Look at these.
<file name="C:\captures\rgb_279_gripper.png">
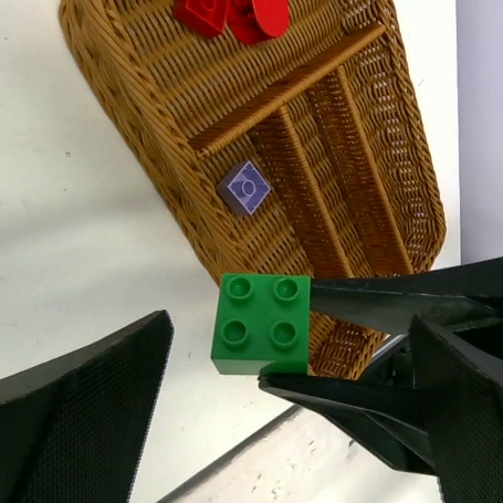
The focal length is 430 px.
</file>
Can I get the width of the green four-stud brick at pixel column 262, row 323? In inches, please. Around 1.3 inches
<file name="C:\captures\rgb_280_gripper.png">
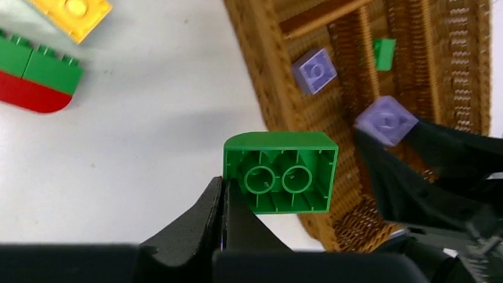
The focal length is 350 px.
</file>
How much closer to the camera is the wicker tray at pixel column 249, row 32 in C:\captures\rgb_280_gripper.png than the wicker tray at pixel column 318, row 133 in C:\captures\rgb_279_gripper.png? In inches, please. 5.8 inches
